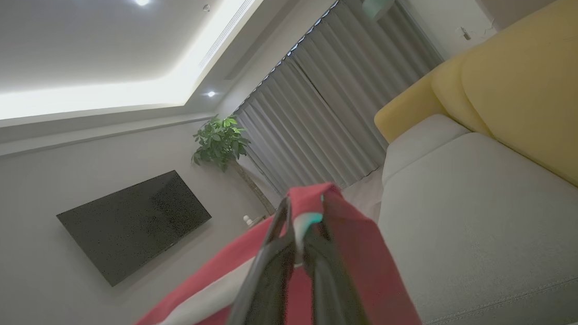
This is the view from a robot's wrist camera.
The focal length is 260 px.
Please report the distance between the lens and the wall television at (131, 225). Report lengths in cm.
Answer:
Maybe 235.0cm.
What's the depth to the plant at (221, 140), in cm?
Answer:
Maybe 346.9cm.
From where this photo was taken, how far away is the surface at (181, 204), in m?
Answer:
2.848m.
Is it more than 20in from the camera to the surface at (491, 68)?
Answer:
yep
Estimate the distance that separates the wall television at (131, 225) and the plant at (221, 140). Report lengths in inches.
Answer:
Close to 60.3in.
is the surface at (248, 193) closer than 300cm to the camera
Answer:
nope
